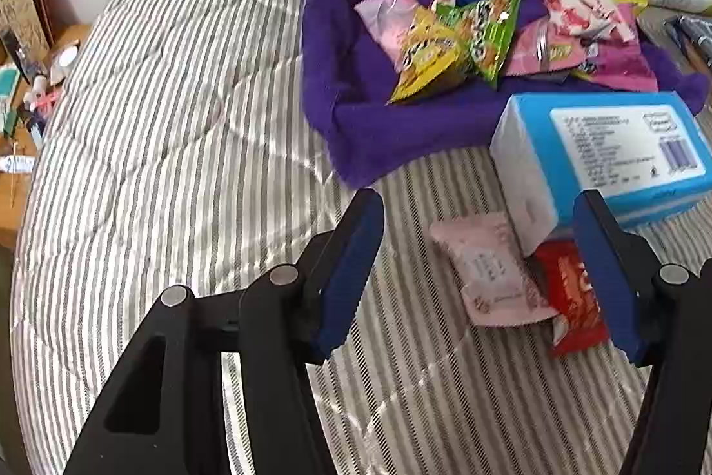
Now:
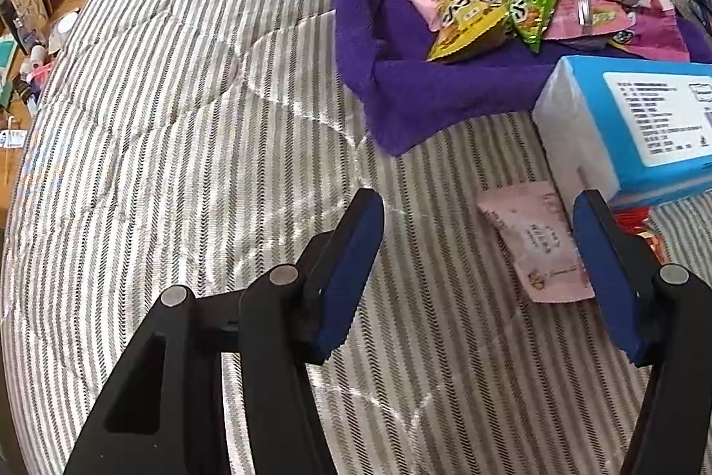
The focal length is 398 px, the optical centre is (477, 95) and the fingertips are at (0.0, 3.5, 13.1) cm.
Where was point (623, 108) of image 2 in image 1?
[568, 144]
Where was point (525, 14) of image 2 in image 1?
[483, 53]
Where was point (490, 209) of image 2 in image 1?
[441, 239]
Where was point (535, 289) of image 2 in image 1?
[480, 313]
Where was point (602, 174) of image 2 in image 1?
[544, 208]
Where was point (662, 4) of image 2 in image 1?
[623, 35]
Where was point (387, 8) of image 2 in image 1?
[357, 51]
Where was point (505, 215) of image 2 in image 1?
[455, 245]
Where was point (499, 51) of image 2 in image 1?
[460, 89]
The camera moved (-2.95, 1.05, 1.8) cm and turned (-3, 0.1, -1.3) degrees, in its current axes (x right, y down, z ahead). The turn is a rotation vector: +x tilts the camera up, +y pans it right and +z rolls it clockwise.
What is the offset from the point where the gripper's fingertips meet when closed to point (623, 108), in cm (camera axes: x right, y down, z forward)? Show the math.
Same point in image 1: (568, 144)
Lens distortion: too large to triangulate
Depth: about 21.3 cm
Right of the camera: about 8.2 cm
Down from the camera: about 0.7 cm
Offset = (right, down, depth) - fingertips = (8.2, 0.7, 21.3) - (0.0, 3.5, 13.1) = (8.2, -2.8, 8.2) cm
Between the fingers? no
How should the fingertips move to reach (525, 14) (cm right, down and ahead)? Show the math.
Same point in image 1: (483, 53)
Lens distortion: small
Without the rotation = (483, 53) rotated by (3, -0.1, 1.3) degrees = (484, 32)
Shift in x = 484 - 525 = -41 px
Pixels from centre = 484 - 477 = 7 px
Depth = (focal length * move right - pixels from centre * move ahead) / shift = (398 * (-2.95) - 7 * 1.8) / (-41) = (-1174.1 - 12.6) / (-41) = -1186.7 / (-41) = 28.9 cm
Right of the camera = (x - centre x) * depth / focal length = (525 - 477) * 28.9 / 398 = 3.5 cm
Down from the camera = (y - centre y) * depth / focal length = (14 - 95) * 28.9 / 398 = -5.9 cm
Offset = (right, down, depth) - fingertips = (3.5, -5.9, 28.9) - (0.0, 3.5, 13.1) = (3.5, -9.4, 15.8) cm
Between the fingers? no
